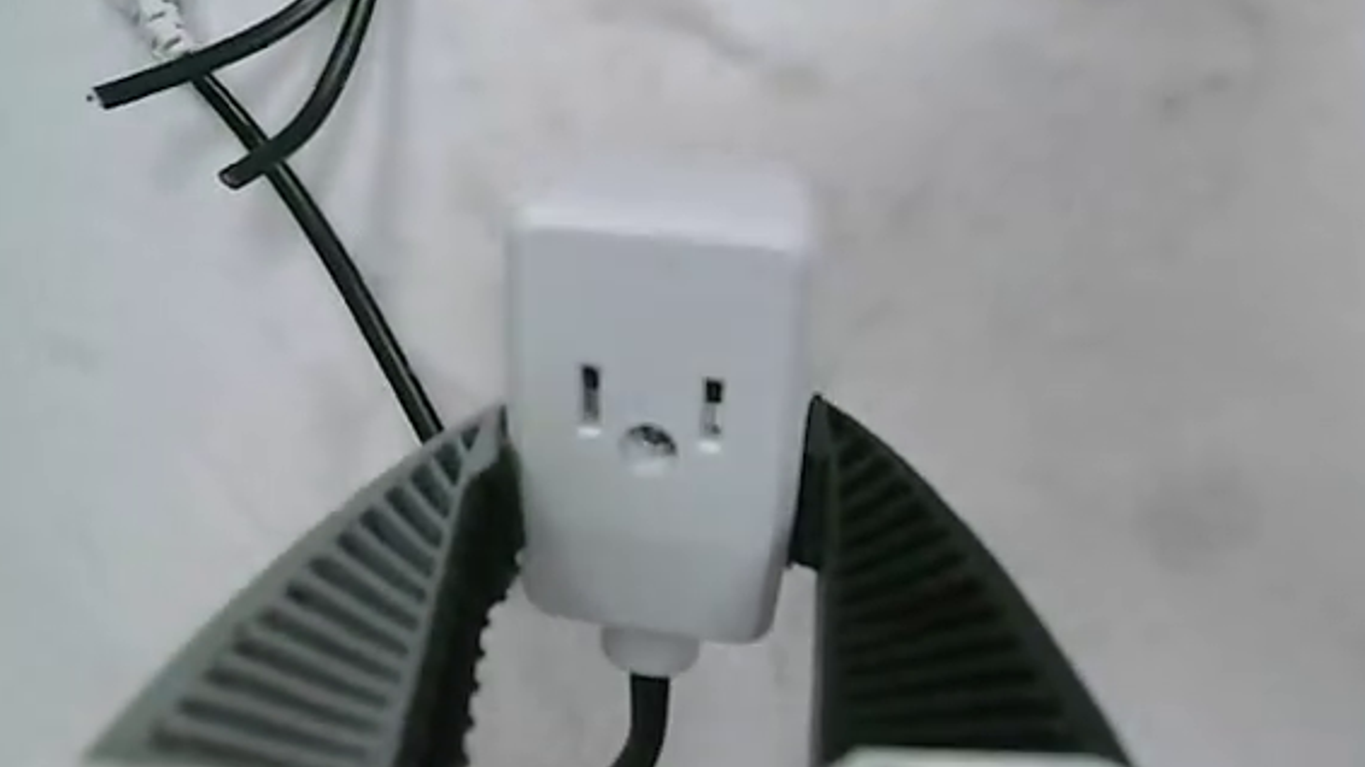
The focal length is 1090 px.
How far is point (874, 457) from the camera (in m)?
0.116
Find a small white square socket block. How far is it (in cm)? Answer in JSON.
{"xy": [659, 391], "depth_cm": 11.0}
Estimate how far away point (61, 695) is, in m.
0.263
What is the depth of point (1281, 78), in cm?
15.8
